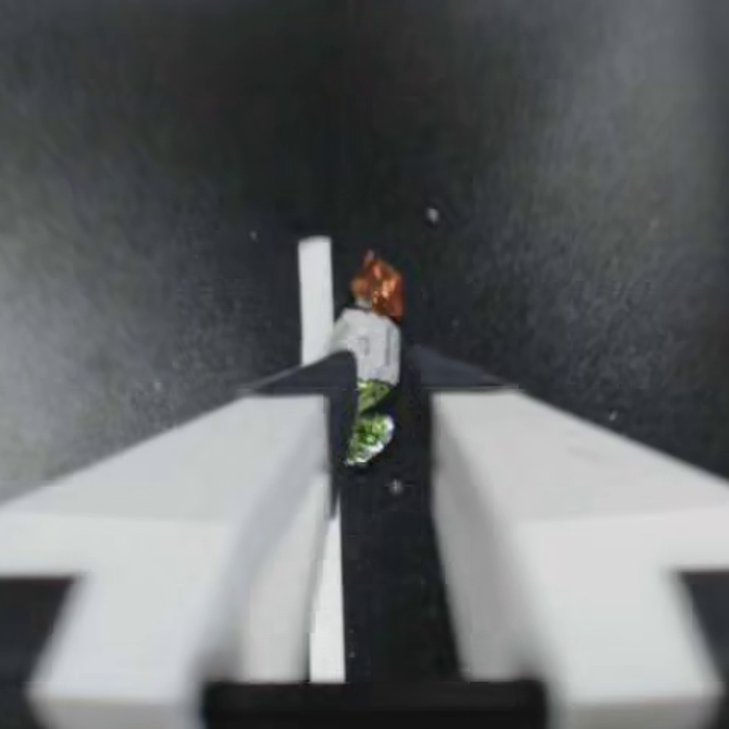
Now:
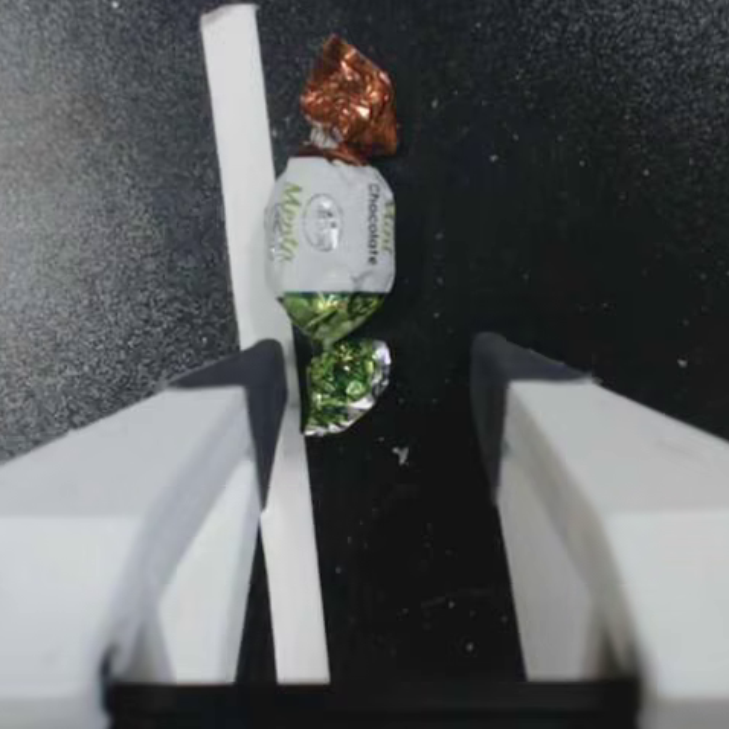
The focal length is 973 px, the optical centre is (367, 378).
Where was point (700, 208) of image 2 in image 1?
[572, 353]
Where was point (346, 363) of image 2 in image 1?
[367, 425]
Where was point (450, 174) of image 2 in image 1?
[431, 331]
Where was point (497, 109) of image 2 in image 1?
[458, 298]
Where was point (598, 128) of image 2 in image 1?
[514, 310]
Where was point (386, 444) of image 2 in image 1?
[390, 479]
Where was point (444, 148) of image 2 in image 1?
[428, 317]
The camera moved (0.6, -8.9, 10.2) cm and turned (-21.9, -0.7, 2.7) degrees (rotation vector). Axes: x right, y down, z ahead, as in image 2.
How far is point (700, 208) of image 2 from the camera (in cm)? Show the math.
Same point in image 1: (572, 353)
Lens distortion: small
With the camera's turn undone = (572, 353) rotated by (21.9, 0.7, -2.7) degrees = (593, -54)
Parallax in y = -54 - 208 = -262 px
Pixels from centre = -54 - 378 = -432 px
Depth = (focal length * move down - pixels from centre * move ahead) / parallax = (973 * (-8.9) - (-432) * 10.2) / (-262) = (-8659.7 - (-4406.4)) / (-262) = -4253.3 / (-262) = 16.2 cm
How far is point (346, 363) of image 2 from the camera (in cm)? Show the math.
Same point in image 1: (367, 425)
Lens distortion: small
With the camera's turn undone = (367, 425) rotated by (21.9, 0.7, -2.7) degrees = (373, 40)
Parallax in y = 40 - 363 = -323 px
Pixels from centre = 40 - 378 = -338 px
Depth = (focal length * move down - pixels from centre * move ahead) / parallax = (973 * (-8.9) - (-338) * 10.2) / (-323) = (-8659.7 - (-3447.6)) / (-323) = -5212.1 / (-323) = 16.1 cm
